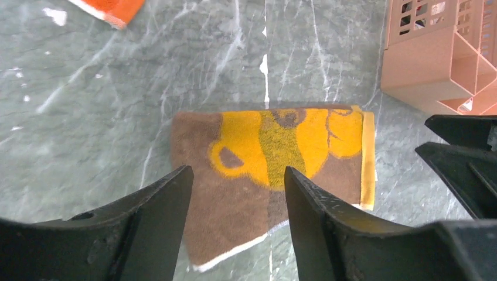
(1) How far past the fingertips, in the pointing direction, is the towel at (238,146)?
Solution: 6.0 cm
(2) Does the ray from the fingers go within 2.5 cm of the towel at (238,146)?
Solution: nope
